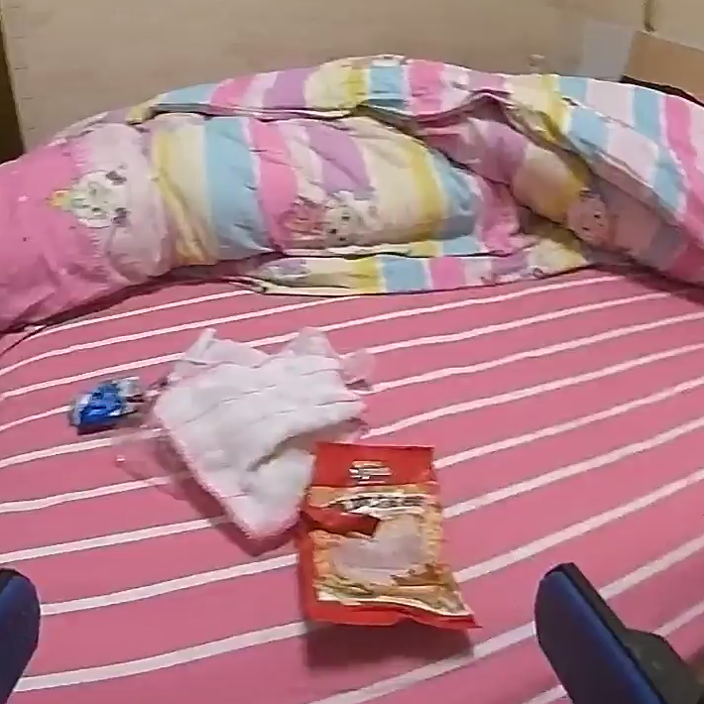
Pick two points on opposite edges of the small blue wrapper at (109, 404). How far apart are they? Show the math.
Actual size ≈ 8.7 cm
Opposite edges: (70, 424), (141, 389)
Size in pixels = √((141 − 70)² + (424 − 389)²) = 79 px
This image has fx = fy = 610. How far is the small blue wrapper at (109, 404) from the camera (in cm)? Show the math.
Depth = focal length × actual size ÷ size in pixels = 610 × 8.7 ÷ 79 = 67.2 cm
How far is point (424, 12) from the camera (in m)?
1.720
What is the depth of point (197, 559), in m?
0.516
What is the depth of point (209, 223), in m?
0.829
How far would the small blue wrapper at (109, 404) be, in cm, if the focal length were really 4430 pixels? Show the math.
Depth = focal length × actual size ÷ size in pixels = 4430 × 8.7 ÷ 79 = 487.9 cm
